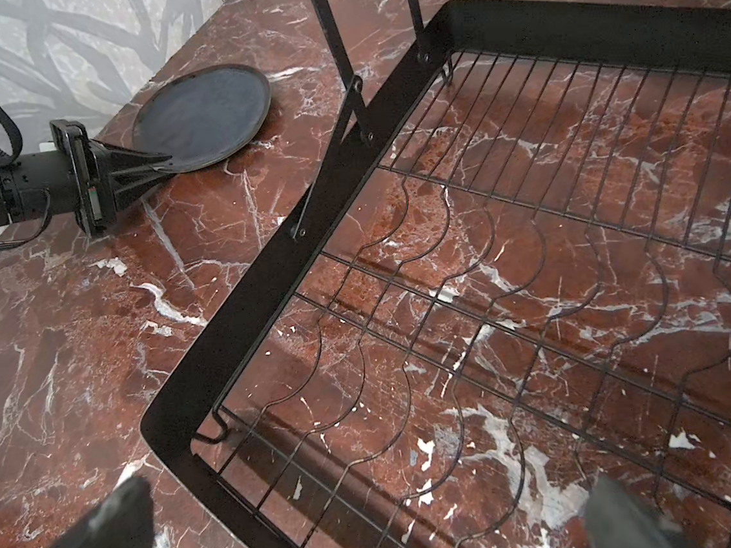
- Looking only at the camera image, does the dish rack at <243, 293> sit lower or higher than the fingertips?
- In the camera image, the dish rack at <243, 293> appears higher than the fingertips.
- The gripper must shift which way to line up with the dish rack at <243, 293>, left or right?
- I'd say left.
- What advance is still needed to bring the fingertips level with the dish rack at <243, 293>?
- 19cm.
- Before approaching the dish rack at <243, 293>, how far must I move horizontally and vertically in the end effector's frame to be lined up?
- You'd move 9cm to the left and 7cm down.
